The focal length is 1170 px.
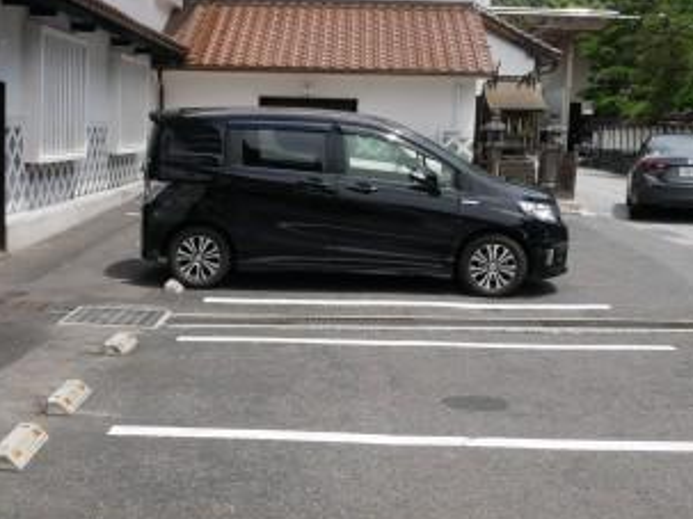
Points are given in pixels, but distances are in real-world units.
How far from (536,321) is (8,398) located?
17.1ft

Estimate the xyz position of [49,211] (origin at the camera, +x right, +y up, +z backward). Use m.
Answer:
(-3.94, 0.64, -15.21)

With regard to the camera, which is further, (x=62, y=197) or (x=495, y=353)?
(x=62, y=197)

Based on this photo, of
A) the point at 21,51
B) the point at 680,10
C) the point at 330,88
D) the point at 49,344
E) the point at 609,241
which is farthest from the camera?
the point at 680,10

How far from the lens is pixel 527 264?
11.8 meters

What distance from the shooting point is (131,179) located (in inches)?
851

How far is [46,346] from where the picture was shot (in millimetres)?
8691

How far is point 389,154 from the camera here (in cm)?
1161

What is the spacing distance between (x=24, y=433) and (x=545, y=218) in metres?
7.08

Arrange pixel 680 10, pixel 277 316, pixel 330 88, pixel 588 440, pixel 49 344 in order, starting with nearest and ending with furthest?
1. pixel 588 440
2. pixel 49 344
3. pixel 277 316
4. pixel 330 88
5. pixel 680 10

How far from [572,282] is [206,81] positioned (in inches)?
592

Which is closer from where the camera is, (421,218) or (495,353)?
(495,353)

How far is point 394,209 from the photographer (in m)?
11.6

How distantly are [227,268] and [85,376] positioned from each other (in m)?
4.08

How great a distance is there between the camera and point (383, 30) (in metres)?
27.1

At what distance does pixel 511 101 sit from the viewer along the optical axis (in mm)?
33596

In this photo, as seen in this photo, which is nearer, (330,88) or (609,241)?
(609,241)

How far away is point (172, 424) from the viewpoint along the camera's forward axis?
6629 mm

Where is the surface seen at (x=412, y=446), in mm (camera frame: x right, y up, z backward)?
(357, -1022, -6396)

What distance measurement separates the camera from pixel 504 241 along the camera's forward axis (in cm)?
1179

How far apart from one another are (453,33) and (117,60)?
32.4 feet

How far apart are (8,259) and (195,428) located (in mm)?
7324

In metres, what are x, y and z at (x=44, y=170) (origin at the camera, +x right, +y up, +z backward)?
(-3.98, 1.18, -15.15)
